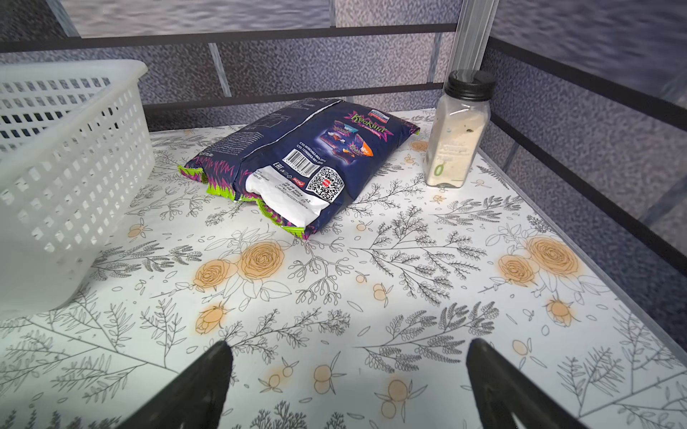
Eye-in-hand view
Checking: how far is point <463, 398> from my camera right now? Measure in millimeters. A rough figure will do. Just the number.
144
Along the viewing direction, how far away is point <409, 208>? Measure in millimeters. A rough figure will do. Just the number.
256
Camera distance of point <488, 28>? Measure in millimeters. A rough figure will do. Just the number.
365
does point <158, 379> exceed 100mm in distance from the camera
yes
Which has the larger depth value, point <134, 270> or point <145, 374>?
point <134, 270>
